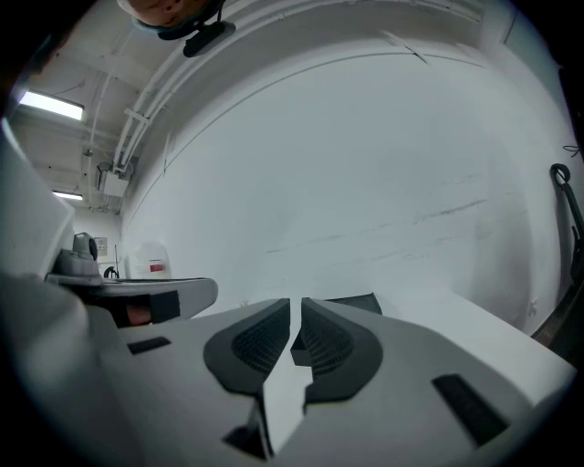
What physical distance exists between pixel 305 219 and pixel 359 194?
22.1cm

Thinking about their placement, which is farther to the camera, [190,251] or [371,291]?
[190,251]

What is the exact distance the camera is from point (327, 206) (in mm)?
505

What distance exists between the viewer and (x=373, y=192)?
44.7 cm

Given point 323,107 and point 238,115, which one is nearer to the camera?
point 323,107

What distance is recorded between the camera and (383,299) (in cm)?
41.9

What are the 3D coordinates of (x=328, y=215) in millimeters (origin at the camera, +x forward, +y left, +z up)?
(501, -131, 60)

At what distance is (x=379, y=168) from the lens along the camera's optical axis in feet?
1.440

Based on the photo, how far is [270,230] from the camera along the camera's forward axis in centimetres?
58.4

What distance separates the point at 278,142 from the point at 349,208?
0.450 meters

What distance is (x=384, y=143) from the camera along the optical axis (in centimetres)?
42.9

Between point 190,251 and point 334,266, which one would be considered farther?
point 190,251

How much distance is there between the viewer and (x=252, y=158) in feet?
2.101

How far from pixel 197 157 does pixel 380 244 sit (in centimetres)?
124.9

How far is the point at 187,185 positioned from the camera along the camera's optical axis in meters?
0.855

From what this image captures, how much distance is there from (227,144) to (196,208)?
452mm

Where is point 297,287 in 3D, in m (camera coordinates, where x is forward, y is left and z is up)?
(0.535, -0.013, -0.226)

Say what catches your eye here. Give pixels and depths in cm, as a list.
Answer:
- black box [354,299]: 43.9 cm
